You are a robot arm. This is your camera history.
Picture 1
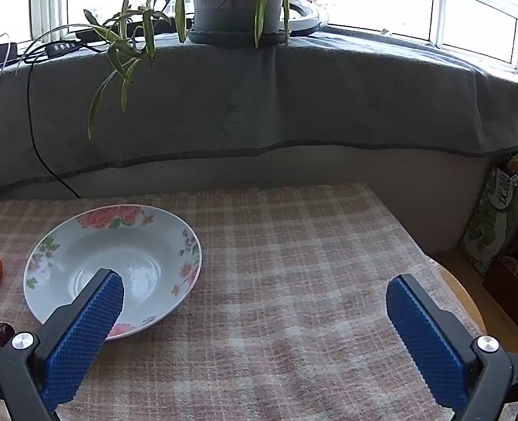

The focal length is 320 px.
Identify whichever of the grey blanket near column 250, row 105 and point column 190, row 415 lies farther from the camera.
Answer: The grey blanket near column 250, row 105
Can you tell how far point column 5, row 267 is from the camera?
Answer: 11.1 inches
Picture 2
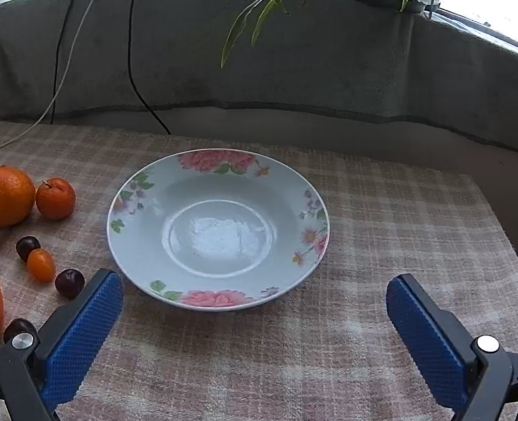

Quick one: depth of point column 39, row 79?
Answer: 15.1 inches
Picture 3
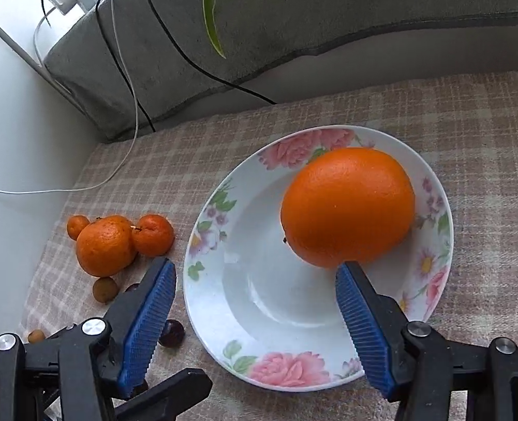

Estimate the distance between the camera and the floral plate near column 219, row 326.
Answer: 7.9 inches
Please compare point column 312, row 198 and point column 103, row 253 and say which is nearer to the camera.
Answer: Point column 312, row 198
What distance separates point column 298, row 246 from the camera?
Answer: 6.9 inches
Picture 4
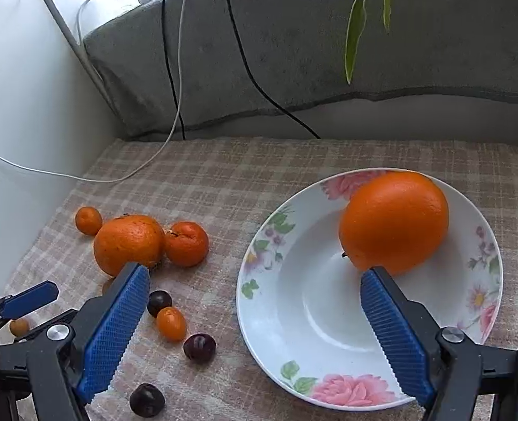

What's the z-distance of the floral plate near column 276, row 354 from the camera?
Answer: 7.3 inches
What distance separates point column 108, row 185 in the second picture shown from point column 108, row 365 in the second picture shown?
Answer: 7.7 inches
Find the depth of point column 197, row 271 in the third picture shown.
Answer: 8.9 inches
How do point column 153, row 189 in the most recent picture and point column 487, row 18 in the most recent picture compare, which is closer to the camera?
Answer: Point column 487, row 18 in the most recent picture
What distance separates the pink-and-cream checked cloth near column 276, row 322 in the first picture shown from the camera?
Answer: 10.4 inches
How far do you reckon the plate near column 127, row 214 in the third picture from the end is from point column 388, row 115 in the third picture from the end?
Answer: 12.2 inches
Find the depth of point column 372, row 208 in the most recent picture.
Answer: 7.2 inches
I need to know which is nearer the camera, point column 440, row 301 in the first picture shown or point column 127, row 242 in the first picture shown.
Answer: Point column 440, row 301 in the first picture shown
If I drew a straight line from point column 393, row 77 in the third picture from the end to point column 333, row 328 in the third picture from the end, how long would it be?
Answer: 11.4 inches
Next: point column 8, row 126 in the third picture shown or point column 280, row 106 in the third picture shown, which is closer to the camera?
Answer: Point column 280, row 106 in the third picture shown
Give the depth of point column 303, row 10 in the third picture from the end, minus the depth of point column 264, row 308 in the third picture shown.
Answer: 4.1 inches
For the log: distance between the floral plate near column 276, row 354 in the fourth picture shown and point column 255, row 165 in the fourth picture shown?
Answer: 8.7 inches
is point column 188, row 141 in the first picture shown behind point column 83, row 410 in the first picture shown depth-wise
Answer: Yes
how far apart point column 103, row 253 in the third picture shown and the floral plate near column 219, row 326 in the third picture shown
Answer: 6.0 inches
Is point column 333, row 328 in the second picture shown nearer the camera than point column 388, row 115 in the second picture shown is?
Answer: Yes
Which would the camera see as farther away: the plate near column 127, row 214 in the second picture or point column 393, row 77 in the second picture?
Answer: Point column 393, row 77 in the second picture
